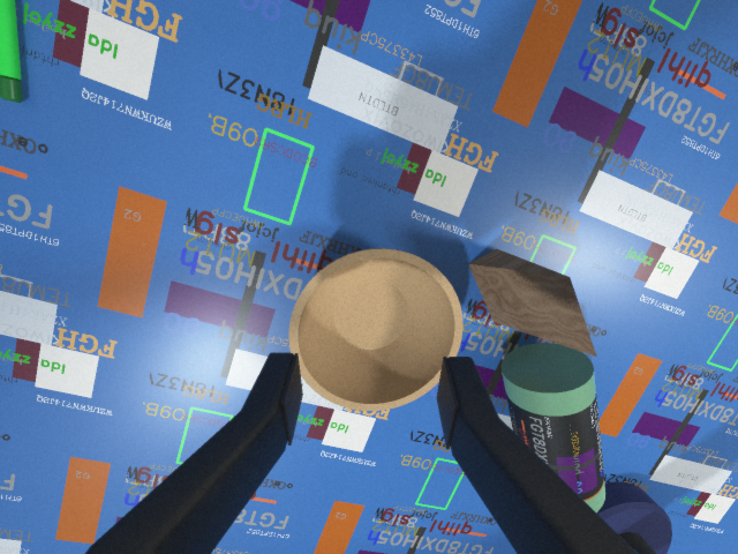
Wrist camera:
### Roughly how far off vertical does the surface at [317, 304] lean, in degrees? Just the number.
39

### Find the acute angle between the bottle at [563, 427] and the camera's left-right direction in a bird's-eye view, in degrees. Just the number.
74

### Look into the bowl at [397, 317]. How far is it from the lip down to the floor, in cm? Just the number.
2.7

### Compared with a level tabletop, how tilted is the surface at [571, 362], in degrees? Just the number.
90

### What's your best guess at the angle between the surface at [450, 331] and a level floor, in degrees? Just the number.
73

